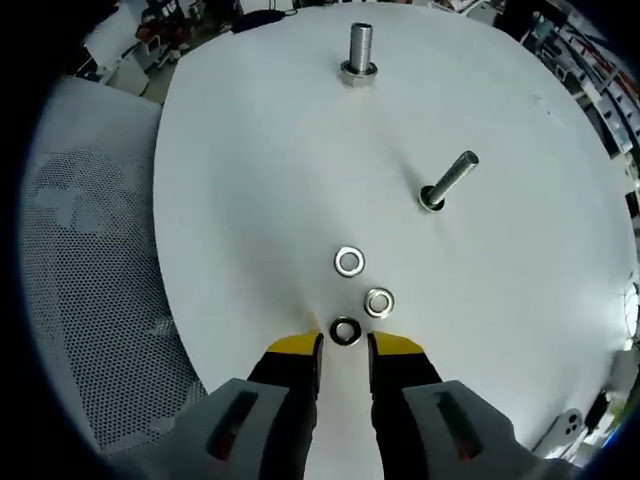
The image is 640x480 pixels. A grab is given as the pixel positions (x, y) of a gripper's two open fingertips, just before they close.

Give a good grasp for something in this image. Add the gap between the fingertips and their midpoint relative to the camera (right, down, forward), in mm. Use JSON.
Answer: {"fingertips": [[428, 164], [464, 202]], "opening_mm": 31, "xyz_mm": [66, -34, 110]}

